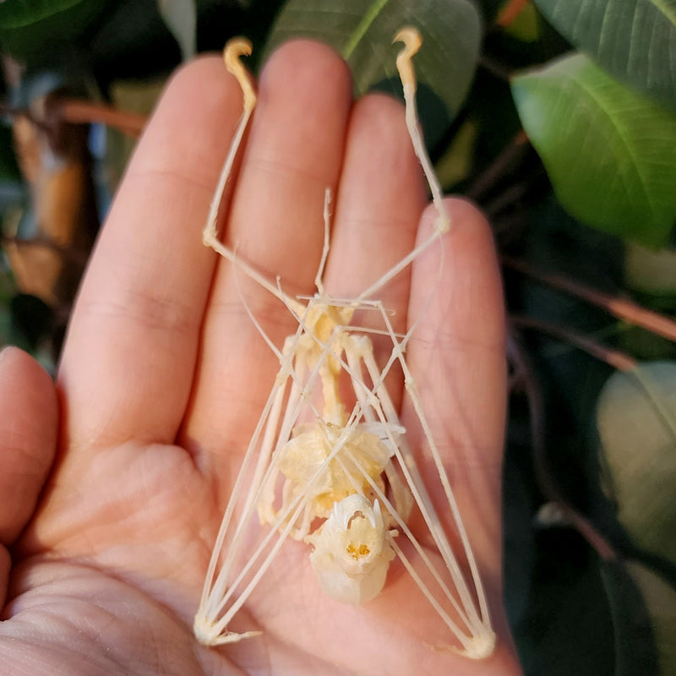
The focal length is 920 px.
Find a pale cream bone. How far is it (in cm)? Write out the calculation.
Pixel: (338, 446)
Opposite edges: (245, 40), (351, 602)
Apparent size = sqrt((351 - 245)^2 + (602 - 40)^2) = 572 px
True size: about 10.3 cm
Depth = focal length * true size / apparent size = 920 * 10.3 / 572 = 16.6 cm
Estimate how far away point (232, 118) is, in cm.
19.0
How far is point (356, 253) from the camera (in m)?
0.188
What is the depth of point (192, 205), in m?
0.183
